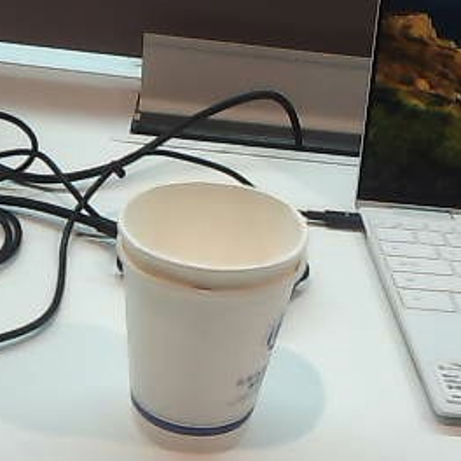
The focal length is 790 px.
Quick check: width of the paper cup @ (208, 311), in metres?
0.060 metres.

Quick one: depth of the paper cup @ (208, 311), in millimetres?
284 millimetres.

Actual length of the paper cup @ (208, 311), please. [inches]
4.3 inches.

